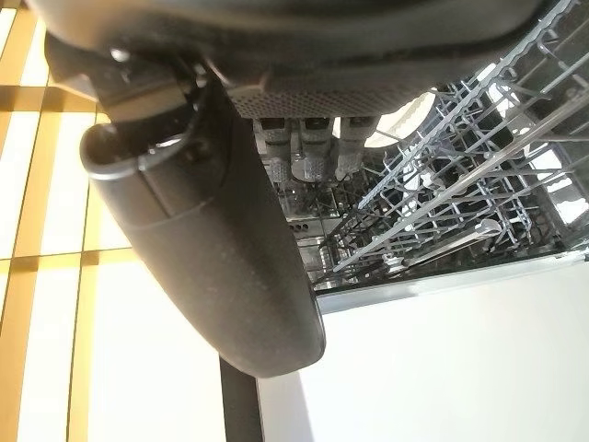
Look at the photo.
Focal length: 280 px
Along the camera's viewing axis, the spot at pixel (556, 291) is 454 millimeters out.
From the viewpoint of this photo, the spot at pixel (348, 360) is 279 millimeters away.
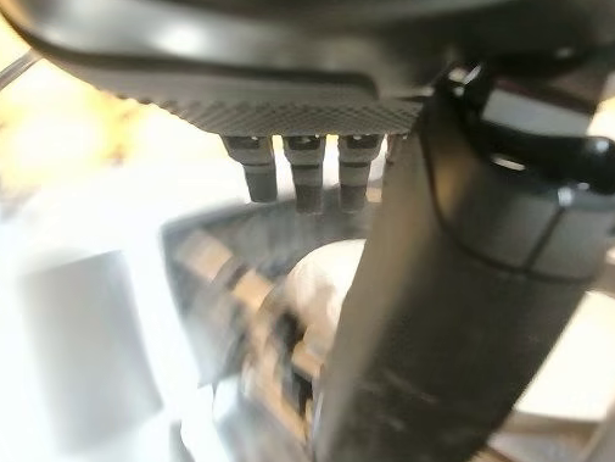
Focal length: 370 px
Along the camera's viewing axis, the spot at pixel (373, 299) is 70 millimeters out.
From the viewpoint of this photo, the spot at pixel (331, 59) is 51 millimeters away.
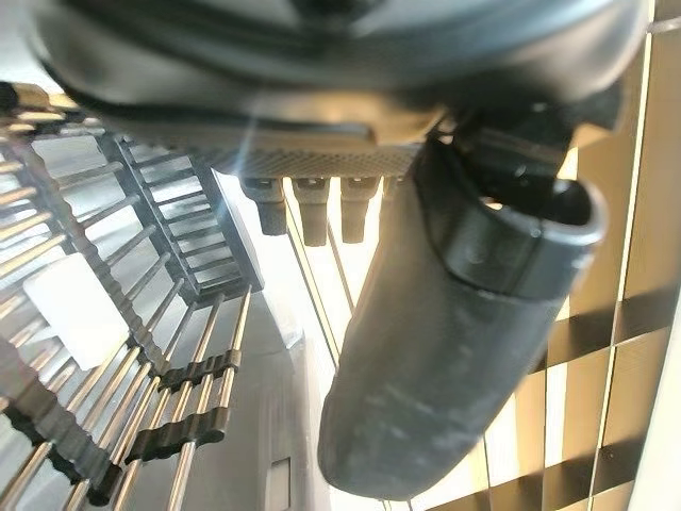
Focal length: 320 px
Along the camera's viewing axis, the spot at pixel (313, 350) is 457 millimeters out.
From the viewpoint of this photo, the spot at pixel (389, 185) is 108 millimeters away.
